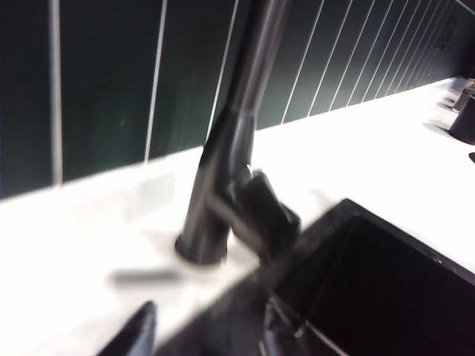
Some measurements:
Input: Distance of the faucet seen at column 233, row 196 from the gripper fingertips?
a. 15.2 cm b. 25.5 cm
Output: a.
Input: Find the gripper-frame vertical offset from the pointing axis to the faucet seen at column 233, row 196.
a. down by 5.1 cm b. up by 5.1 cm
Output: a.
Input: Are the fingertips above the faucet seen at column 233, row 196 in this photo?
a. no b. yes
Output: a.
